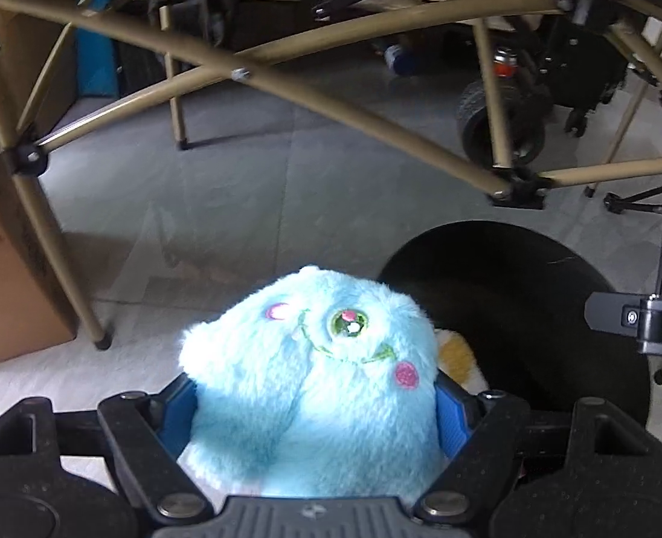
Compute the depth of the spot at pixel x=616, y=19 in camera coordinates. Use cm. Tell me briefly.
Approximately 19.4 centimeters.
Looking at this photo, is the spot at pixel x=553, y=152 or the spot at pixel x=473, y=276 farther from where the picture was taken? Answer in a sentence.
The spot at pixel x=553, y=152 lies farther out.
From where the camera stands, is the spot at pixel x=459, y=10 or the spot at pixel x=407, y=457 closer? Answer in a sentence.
Pretty sure it's the spot at pixel x=407, y=457.
